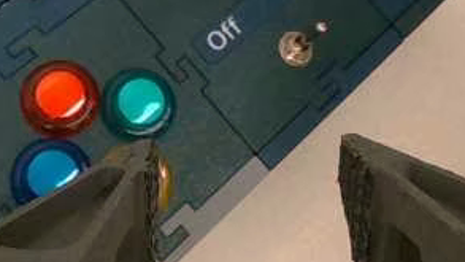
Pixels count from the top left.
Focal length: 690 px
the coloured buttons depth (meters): 0.281
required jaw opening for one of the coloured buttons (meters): 0.031
